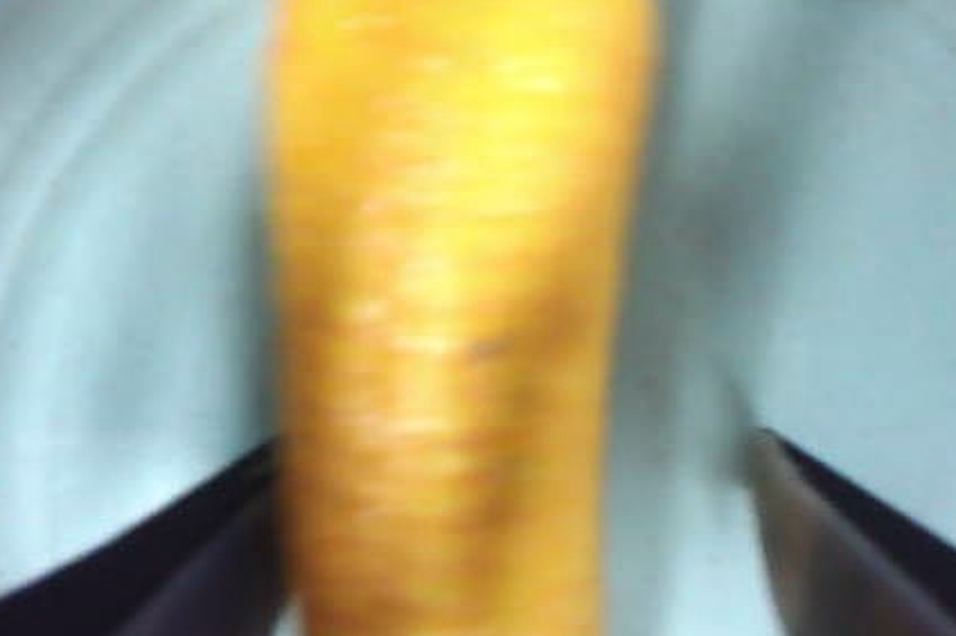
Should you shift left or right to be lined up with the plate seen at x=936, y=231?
Right
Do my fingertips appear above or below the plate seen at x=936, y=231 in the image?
Below
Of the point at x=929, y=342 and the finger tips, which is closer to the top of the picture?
The point at x=929, y=342
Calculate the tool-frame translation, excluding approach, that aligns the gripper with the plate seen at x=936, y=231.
Right by 0.053 m, up by 0.028 m
